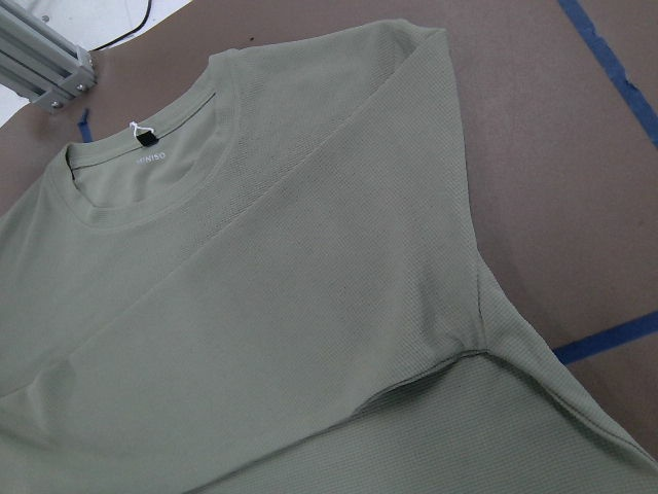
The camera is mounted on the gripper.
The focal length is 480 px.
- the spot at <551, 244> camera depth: 28.5 cm.
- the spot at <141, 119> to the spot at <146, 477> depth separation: 9.5 cm.
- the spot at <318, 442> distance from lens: 30.3 cm.
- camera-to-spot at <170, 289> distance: 37.6 cm.
